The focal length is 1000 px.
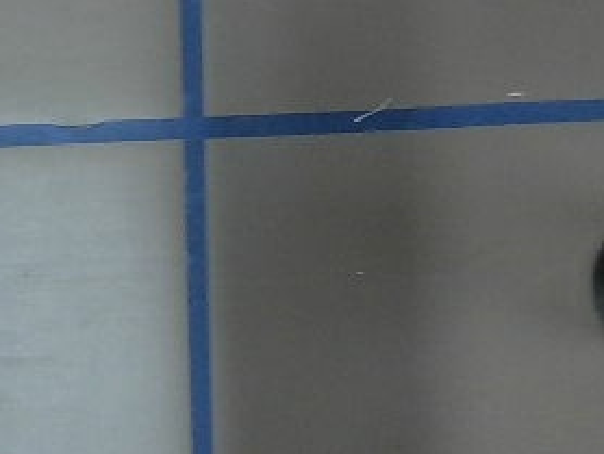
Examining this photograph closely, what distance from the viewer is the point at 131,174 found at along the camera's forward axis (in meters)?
0.45

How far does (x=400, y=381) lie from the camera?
1.595ft

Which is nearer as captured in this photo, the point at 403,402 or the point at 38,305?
the point at 38,305

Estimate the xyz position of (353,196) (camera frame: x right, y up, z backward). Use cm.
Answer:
(2.3, 1.4, -46.8)

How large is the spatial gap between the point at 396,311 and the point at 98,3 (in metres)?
0.20

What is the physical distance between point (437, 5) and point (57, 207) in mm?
195

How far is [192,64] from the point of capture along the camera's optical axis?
17.64 inches

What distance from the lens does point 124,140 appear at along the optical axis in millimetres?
450

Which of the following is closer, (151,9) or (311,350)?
(151,9)

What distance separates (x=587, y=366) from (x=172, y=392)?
0.633 feet

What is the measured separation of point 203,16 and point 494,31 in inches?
5.18

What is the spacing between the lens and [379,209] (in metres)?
0.47

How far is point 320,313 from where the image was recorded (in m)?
0.48

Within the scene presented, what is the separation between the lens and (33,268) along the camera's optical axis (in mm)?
455

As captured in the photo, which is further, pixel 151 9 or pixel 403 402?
pixel 403 402

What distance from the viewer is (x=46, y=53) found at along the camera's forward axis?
1.440 ft

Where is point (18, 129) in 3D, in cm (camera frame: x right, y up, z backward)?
(-12.8, 4.4, -44.3)

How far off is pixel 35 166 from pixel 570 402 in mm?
271

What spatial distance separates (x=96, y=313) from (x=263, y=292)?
0.256ft

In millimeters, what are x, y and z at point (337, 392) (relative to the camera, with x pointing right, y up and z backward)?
(16, -76, -483)

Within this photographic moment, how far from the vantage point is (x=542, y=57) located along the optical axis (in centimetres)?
46.8
